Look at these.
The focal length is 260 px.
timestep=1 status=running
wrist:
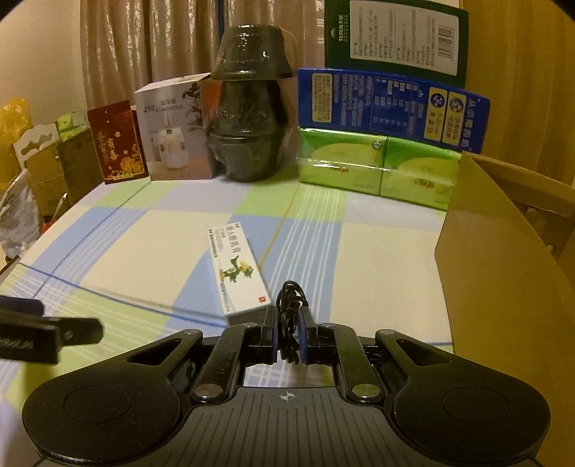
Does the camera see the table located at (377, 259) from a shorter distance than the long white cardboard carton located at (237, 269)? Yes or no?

no

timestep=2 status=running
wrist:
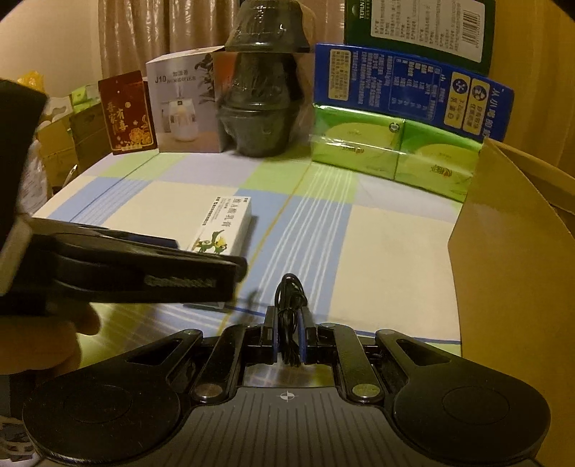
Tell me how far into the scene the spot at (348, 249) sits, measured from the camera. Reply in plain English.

Estimated at 250 mm.

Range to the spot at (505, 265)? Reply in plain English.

Approximately 126 mm.

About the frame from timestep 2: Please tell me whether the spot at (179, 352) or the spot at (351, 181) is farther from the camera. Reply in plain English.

My answer is the spot at (351, 181).

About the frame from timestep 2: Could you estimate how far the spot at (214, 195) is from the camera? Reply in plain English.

I'd say 321 mm.

